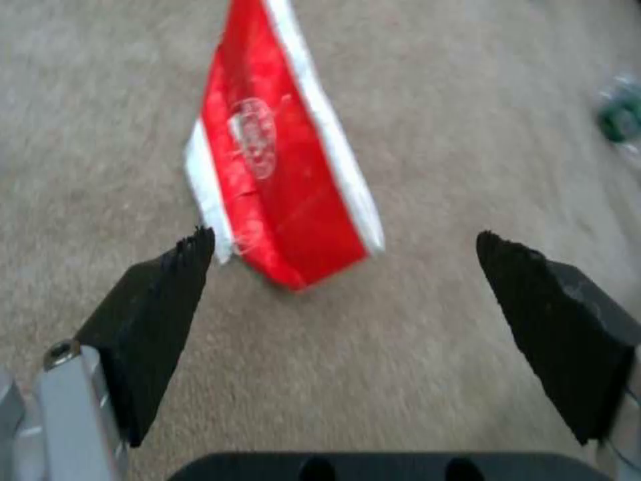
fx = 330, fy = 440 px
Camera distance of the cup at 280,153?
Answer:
0.210 m.
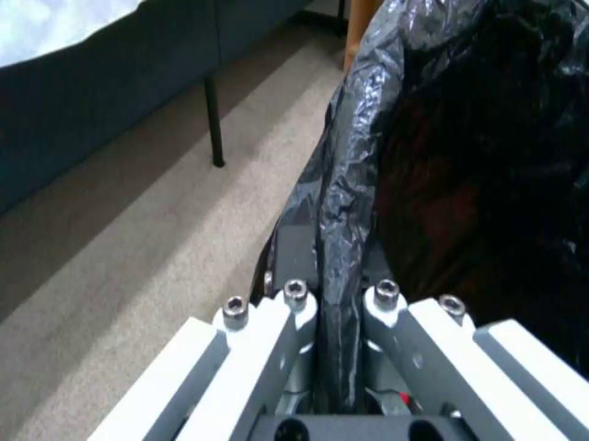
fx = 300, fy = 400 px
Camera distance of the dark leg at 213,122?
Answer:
0.695 m.
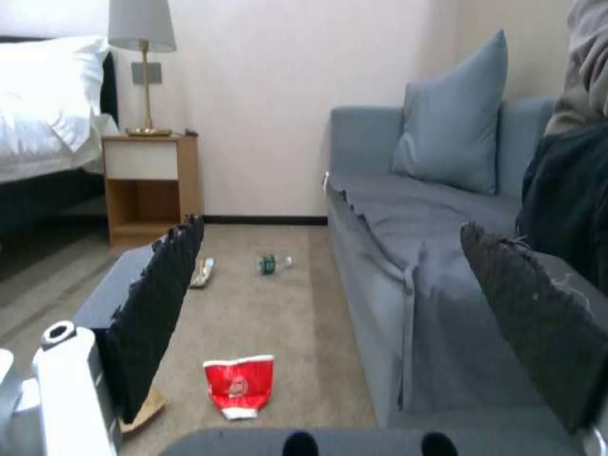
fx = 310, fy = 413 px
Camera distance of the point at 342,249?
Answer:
1.056 m.
